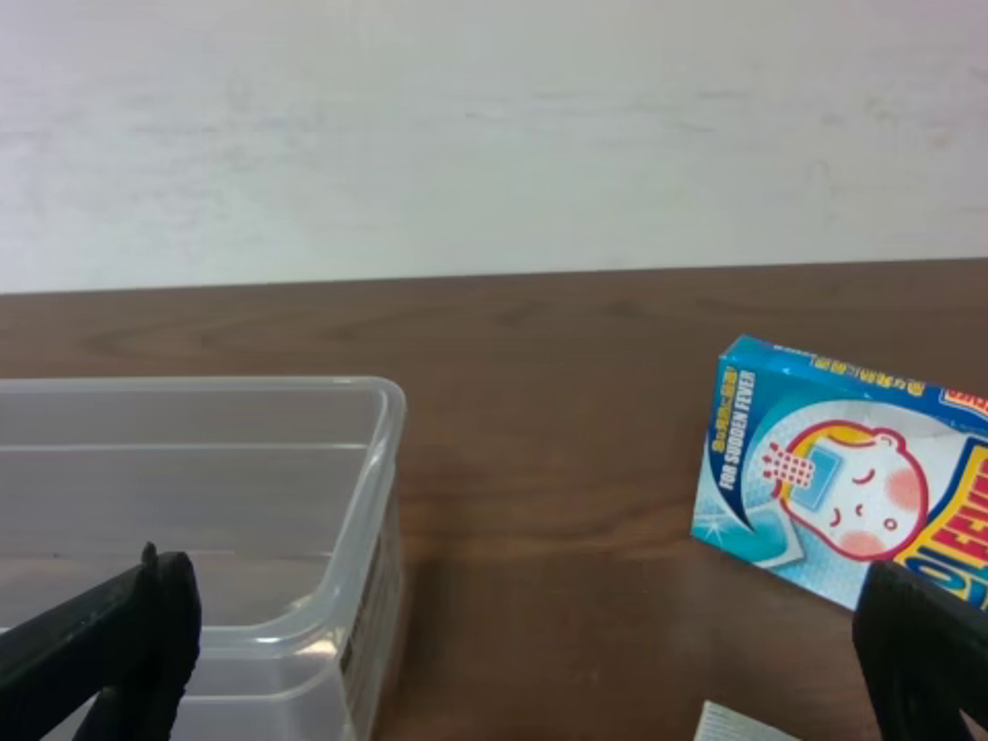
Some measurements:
[INFO] the blue packet located at (x=871, y=466) lateral side vs the fingertips: Right.
[INFO] end effector approach offset of the blue packet located at (x=871, y=466): 15.1 centimeters.
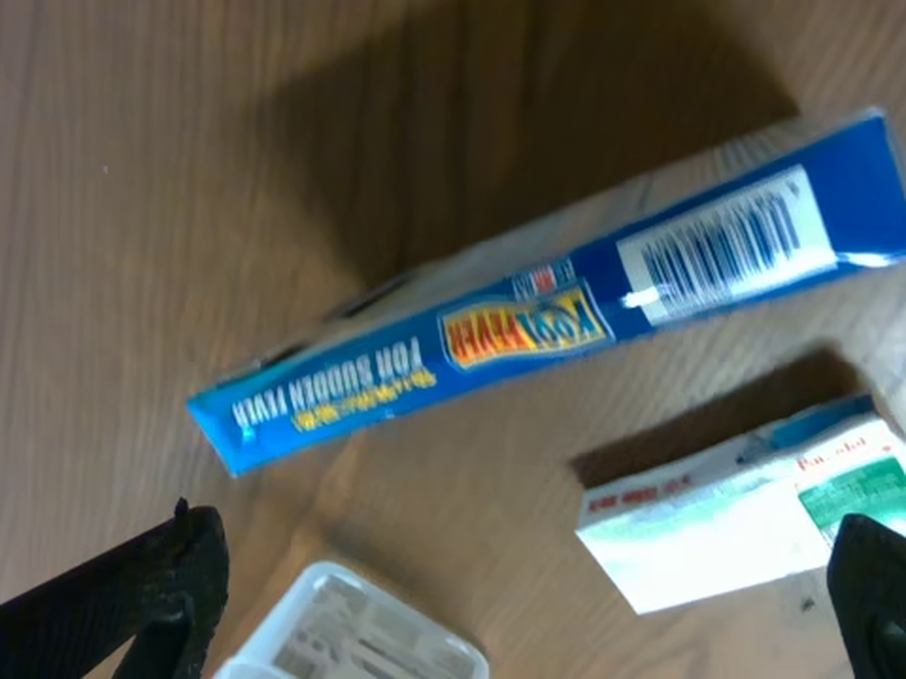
[INFO] the blue packet located at (x=803, y=223) lateral side vs the fingertips: Right.
[INFO] end effector approach offset of the blue packet located at (x=803, y=223): 3.1 centimeters.
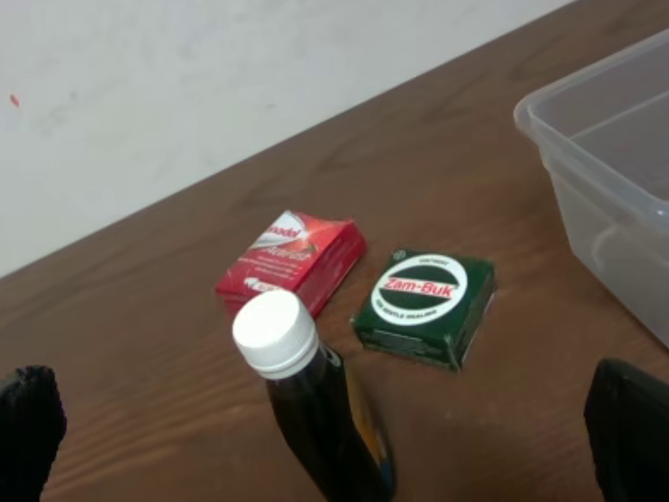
[INFO] the bottle located at (x=334, y=439) lateral side vs the fingertips: Right.
[INFO] end effector approach offset of the bottle located at (x=334, y=439): 8.7 centimeters.
